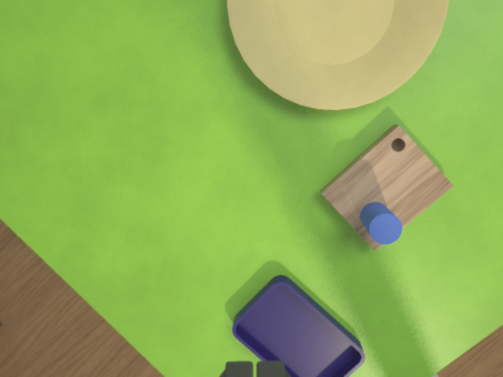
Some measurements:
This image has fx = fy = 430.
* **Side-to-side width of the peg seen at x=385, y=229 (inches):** 1
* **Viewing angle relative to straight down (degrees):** 12
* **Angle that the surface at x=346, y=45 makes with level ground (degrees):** 0
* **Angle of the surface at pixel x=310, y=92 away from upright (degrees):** 64
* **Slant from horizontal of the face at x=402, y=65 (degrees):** 26
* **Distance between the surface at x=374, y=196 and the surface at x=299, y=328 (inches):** 6
